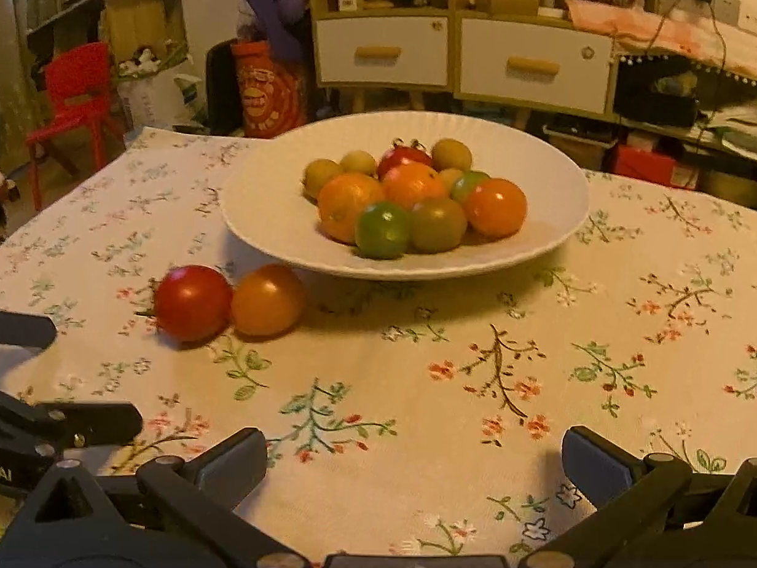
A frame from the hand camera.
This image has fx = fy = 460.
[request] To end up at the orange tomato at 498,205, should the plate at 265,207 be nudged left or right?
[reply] Right
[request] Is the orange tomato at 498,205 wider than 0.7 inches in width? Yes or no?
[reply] Yes
